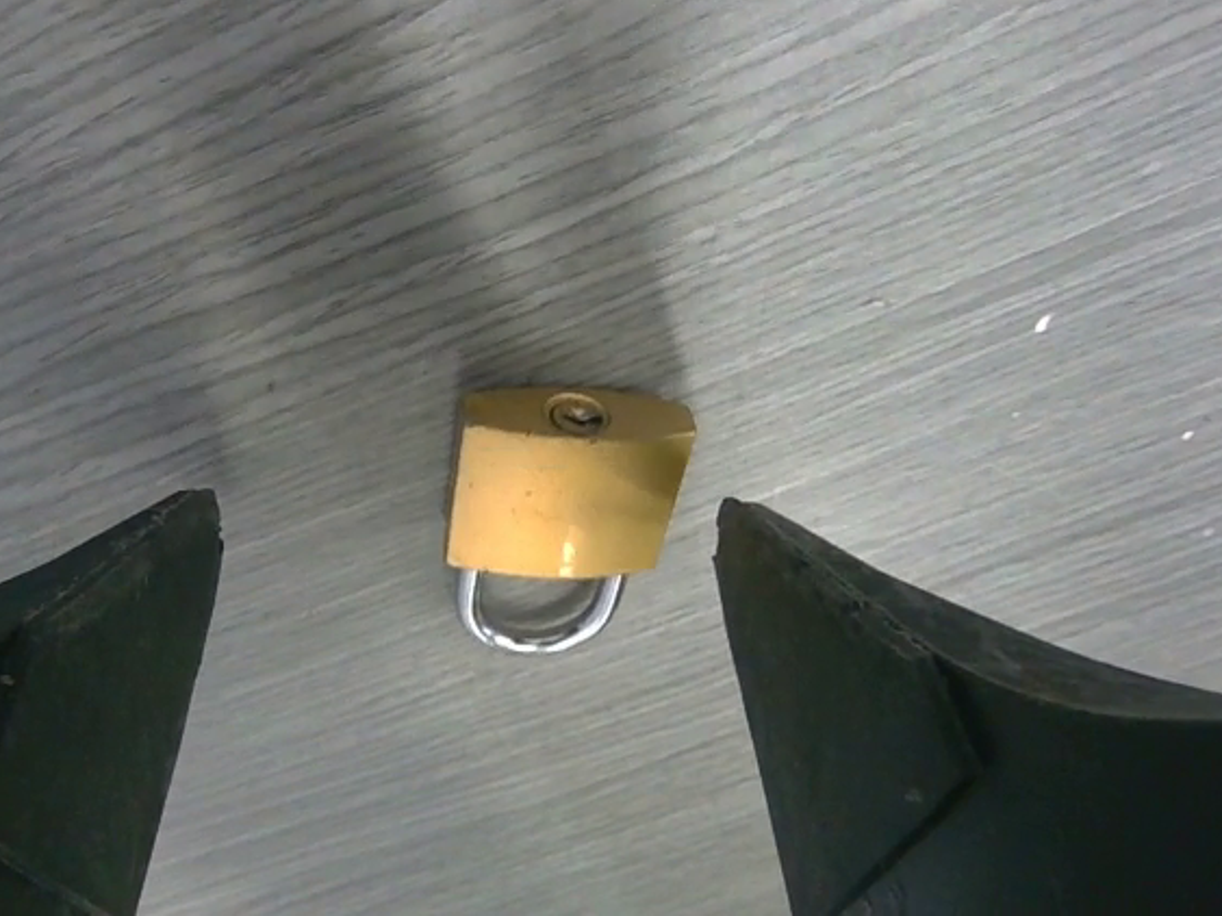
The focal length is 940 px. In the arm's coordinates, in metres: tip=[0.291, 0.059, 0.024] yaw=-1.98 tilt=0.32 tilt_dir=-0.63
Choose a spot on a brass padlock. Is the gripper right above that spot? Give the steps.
Brass padlock: at (574, 454)
Where the gripper would land: (461, 507)
Offset right in the picture ≈ 0.017 m
Offset up in the picture ≈ 0.012 m
Picture right, in the arm's axes = (cos(yaw), sin(yaw)) = (cos(-1.98), sin(-1.98)) = (-0.398, -0.917)
Picture up, in the arm's axes = (-sin(yaw), cos(yaw)) = (0.917, -0.398)
Move = offset right × picture right + offset up × picture up = 0.017 × (-0.398, -0.917) + 0.012 × (0.917, -0.398) = (0.004, -0.020) m
Target = tip + move = (0.291, 0.059) + (0.004, -0.020) = (0.295, 0.039) m
Length of the move = √(0.004² + (-0.020)²) = 0.02040 m
Lined up (within 0.02 m)? 0.02040 ≥ 0.02, so no
